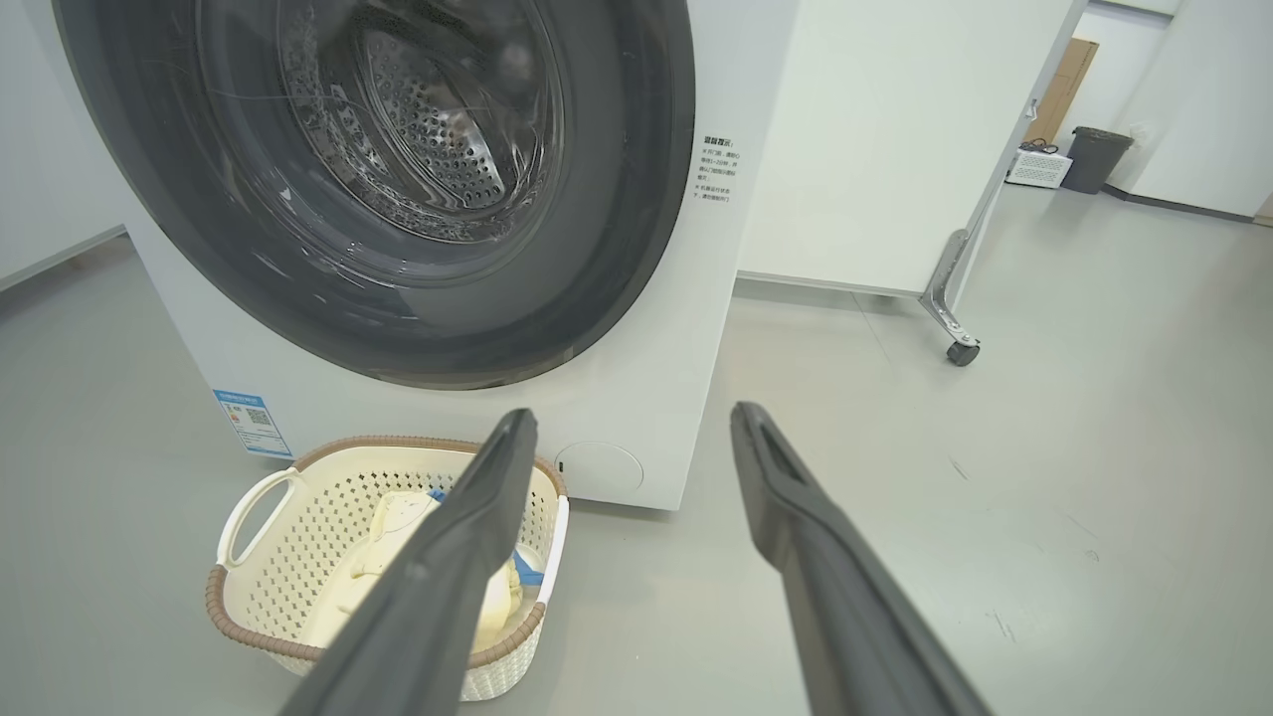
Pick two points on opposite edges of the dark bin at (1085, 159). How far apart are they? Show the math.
Real span ≈ 27.0 cm
Edges: (1068, 155), (1115, 166)
Apparent span = sqrt((1115 - 1068)^2 + (166 - 155)^2) = 48 px
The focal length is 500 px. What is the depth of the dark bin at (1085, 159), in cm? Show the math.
Depth = focal length * real span / apparent span = 500 * 27.0 / 48 = 281.2 cm
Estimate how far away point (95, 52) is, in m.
0.34
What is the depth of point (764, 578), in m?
0.59
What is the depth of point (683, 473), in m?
0.58
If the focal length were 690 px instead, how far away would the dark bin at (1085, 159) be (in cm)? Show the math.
Depth = focal length * real span / apparent span = 690 * 27.0 / 48 = 388.1 cm
